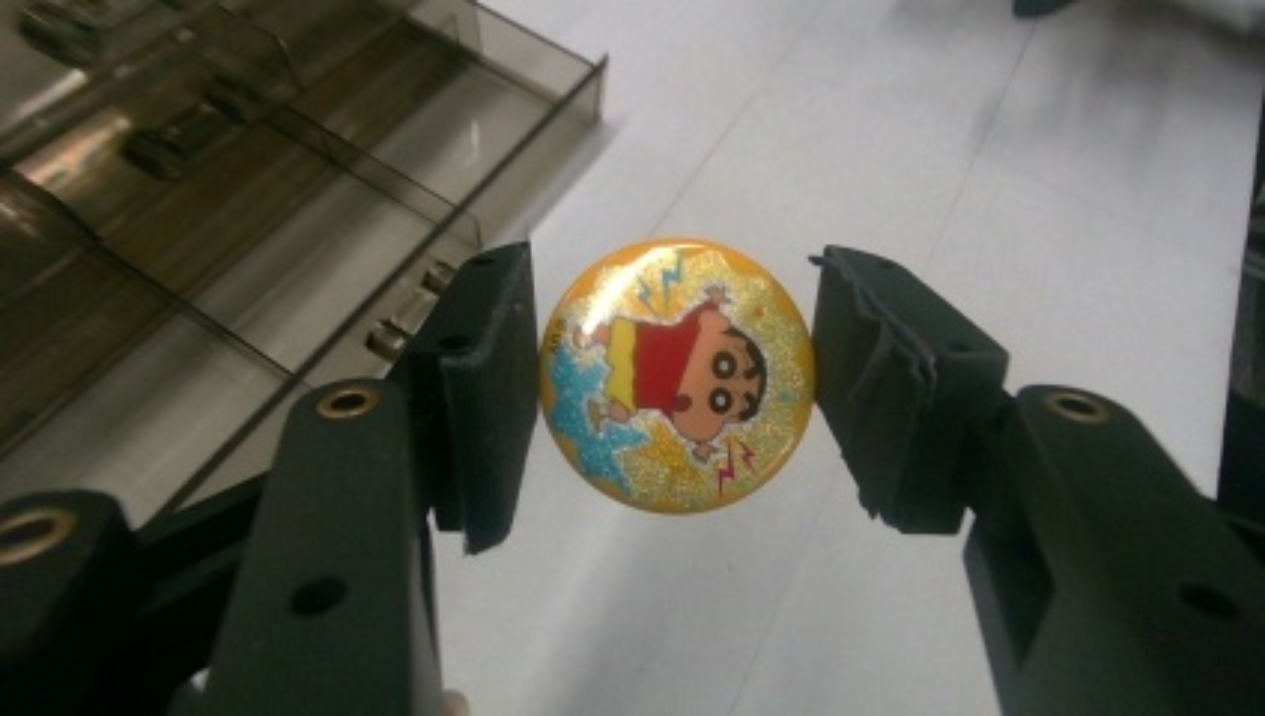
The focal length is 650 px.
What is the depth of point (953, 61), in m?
0.297
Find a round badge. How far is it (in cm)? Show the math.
Pixel: (678, 347)
Edges: (541, 375), (813, 375)
Size in pixels = 813 − 541 = 272 px
Real size ≈ 4.0 cm
Distance = focal length × real size ÷ size in pixels = 650 × 4.0 ÷ 272 = 9.6 cm
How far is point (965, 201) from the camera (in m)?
0.256
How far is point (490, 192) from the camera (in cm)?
20.3
